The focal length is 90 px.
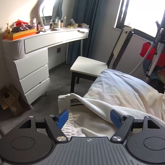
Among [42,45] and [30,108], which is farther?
[30,108]

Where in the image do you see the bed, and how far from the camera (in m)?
(120, 83), 0.423 m

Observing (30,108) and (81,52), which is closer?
(30,108)

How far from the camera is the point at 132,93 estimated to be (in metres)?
0.377

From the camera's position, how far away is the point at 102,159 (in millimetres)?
39

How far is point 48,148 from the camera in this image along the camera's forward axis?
0.047m

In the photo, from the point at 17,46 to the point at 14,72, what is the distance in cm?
24.5

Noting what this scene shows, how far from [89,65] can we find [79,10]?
44.92 inches

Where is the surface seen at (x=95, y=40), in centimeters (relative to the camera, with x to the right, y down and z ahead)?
(23.4, -77.1, 162.2)

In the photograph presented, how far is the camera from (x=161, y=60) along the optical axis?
0.830 m

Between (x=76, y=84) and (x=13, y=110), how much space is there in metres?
0.970

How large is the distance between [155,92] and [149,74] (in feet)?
1.935

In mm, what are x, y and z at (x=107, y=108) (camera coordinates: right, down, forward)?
(76, 78, 272)

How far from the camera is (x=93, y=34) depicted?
148.7cm

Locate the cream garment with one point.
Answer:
[114,106]

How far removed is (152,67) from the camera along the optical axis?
82.0 cm

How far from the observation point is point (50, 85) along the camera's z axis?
1391mm

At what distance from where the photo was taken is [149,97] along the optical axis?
36.4cm

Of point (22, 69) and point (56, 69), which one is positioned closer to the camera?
point (22, 69)
